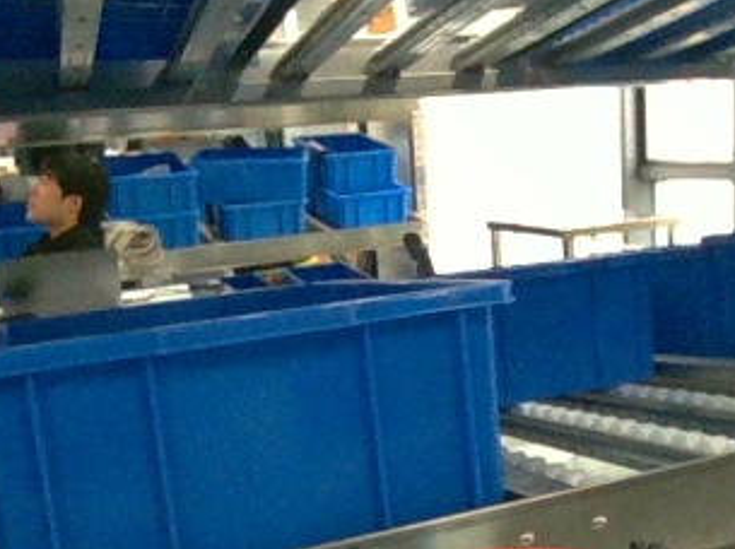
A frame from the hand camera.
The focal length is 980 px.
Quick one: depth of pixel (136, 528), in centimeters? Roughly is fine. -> 57 centimeters.
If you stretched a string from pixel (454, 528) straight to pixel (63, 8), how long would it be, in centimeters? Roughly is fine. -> 58 centimeters.
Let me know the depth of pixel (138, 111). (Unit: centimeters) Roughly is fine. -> 120 centimeters.
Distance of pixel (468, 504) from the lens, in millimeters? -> 643 millimeters.
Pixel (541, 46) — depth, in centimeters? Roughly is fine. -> 146 centimeters.
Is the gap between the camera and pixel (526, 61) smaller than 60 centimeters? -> No.
